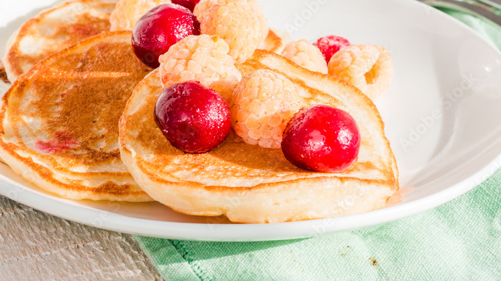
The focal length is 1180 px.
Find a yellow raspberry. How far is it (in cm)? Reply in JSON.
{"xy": [200, 64], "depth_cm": 33.0}
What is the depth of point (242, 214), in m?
0.303
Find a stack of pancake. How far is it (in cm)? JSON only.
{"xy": [131, 155], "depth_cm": 31.6}
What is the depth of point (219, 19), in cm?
35.2
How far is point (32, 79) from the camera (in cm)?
35.6
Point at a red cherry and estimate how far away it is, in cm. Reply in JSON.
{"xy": [322, 139], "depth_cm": 30.8}
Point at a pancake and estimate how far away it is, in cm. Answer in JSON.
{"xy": [258, 166], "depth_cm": 31.9}
